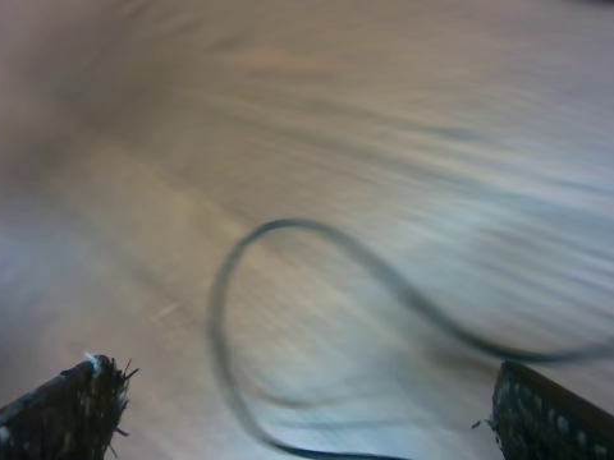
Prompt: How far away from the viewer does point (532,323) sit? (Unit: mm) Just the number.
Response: 213

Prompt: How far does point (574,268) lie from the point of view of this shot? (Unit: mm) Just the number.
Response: 207

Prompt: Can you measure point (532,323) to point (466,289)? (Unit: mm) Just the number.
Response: 37

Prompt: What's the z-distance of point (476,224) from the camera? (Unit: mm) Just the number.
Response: 229

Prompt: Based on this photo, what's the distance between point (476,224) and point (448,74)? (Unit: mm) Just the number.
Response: 91

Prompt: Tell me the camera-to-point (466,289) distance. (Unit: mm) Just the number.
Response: 229

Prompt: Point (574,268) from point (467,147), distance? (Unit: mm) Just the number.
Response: 85

